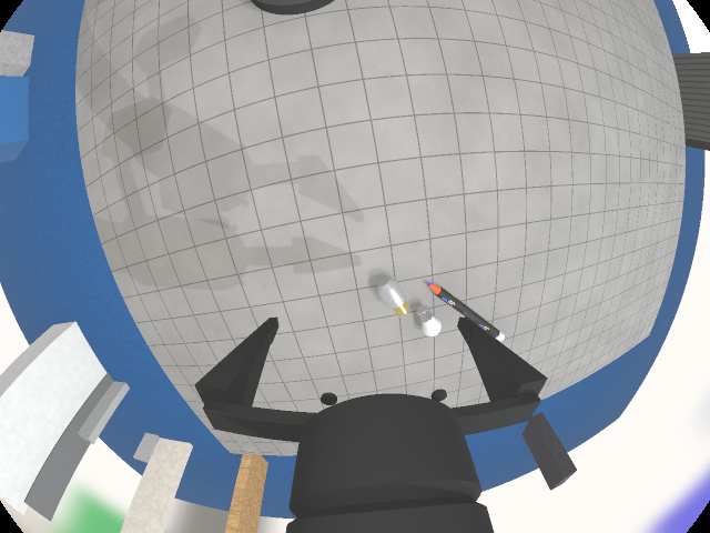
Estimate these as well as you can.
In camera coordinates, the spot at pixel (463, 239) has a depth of 22.4 centimetres.
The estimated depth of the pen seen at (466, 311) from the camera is 24.3 centimetres.
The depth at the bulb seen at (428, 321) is 23.7 centimetres.
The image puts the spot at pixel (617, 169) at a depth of 19.7 centimetres.
